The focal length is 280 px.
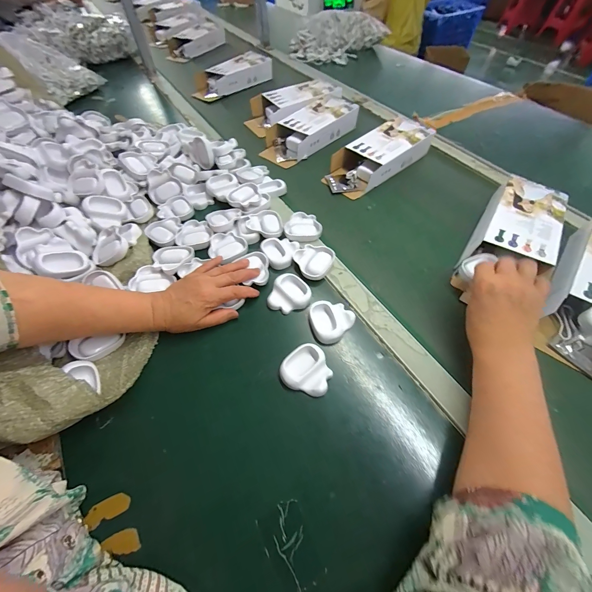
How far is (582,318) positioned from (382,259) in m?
0.26

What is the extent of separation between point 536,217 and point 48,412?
2.289 ft

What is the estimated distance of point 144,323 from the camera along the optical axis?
0.36m

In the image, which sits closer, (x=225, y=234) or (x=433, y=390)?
(x=433, y=390)

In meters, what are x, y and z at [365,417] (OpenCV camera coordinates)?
(0.083, 0.145, 0.331)

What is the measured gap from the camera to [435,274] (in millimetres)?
443

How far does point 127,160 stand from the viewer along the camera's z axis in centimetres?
52.6

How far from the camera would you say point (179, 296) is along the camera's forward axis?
0.38 meters

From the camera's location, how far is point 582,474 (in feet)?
0.99

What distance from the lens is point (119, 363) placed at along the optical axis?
37.2 centimetres

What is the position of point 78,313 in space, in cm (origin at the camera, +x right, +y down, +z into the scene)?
(-24.7, 2.0, 31.5)

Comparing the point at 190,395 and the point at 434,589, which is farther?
the point at 190,395

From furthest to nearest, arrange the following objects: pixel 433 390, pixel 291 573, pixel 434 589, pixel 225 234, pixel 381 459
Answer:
pixel 225 234, pixel 433 390, pixel 381 459, pixel 291 573, pixel 434 589

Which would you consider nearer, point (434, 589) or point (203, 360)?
point (434, 589)

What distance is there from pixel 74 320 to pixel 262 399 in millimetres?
235

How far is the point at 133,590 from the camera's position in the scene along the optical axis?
0.21 meters

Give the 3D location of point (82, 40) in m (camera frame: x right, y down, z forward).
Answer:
(-0.663, -0.792, 0.863)

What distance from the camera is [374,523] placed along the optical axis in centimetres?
27.8

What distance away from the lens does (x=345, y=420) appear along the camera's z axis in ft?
1.08

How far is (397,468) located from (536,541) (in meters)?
0.12

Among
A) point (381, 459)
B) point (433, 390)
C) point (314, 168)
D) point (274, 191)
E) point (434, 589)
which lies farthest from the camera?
point (314, 168)

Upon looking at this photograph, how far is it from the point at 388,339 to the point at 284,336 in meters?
0.14

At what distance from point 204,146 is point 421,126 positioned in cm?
46.5
